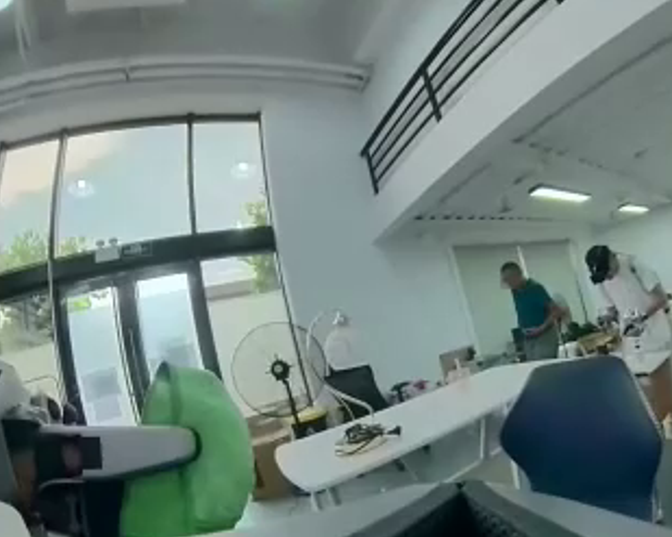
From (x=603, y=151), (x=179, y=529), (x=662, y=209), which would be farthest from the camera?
(x=662, y=209)

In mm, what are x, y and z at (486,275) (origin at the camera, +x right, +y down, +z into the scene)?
(2337, 58, 4873)

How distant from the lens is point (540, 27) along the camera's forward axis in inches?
68.24

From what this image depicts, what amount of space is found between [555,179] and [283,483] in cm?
466.5

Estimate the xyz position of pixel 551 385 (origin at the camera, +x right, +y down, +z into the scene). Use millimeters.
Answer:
(581, 323, 738)

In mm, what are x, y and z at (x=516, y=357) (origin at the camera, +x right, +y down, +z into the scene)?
(2675, 1335, 4338)

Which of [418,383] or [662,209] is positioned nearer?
[418,383]

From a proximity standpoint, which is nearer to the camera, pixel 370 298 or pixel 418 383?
pixel 418 383

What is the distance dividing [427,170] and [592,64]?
1756mm

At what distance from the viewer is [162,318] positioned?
3903 millimetres

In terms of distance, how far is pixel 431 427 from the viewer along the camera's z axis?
0.877 m

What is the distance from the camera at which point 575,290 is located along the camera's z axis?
5.266m

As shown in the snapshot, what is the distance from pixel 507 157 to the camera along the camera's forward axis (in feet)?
9.505

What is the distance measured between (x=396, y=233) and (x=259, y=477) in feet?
10.954

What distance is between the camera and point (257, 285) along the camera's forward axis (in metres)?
4.241

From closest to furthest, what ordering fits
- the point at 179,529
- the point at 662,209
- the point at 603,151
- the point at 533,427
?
1. the point at 179,529
2. the point at 533,427
3. the point at 603,151
4. the point at 662,209

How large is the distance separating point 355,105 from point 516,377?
4782 mm

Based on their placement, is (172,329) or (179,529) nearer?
(179,529)

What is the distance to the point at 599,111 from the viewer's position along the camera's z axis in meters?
2.318

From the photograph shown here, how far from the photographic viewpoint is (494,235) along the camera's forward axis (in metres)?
5.063

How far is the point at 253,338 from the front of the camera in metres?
3.872

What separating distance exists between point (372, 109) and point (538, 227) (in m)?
3.589

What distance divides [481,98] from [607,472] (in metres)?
2.644
